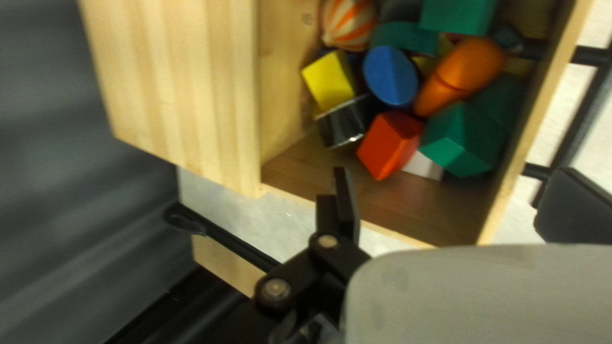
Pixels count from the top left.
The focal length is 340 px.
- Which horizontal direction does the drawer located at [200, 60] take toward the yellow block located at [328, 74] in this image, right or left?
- right
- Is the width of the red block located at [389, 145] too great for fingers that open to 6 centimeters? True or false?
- false
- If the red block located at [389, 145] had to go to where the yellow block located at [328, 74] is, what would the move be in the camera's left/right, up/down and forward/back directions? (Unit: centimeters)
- left: 4.2 centimeters, then up: 5.9 centimeters, then forward: 3.1 centimeters
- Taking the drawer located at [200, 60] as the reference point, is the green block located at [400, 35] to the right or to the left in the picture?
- right
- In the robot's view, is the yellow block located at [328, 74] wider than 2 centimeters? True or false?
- true
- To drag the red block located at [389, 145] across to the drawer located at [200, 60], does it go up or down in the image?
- up
